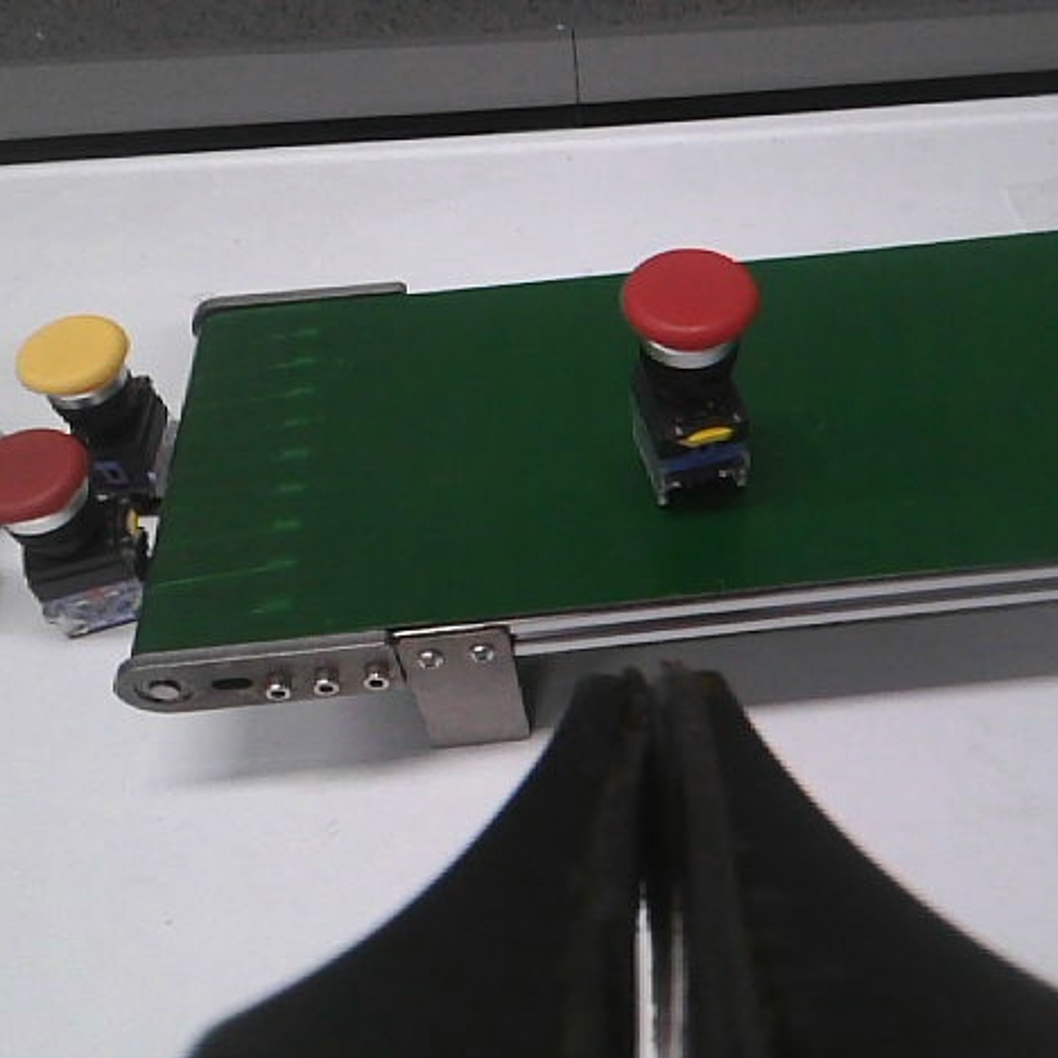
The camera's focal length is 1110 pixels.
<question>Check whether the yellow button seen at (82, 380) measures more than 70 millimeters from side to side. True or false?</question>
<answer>false</answer>
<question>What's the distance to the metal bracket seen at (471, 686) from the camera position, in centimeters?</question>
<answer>35.0 centimeters</answer>
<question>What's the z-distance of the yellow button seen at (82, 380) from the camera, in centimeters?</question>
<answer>38.9 centimeters</answer>
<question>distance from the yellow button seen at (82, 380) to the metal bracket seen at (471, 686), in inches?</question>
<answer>7.0 inches</answer>
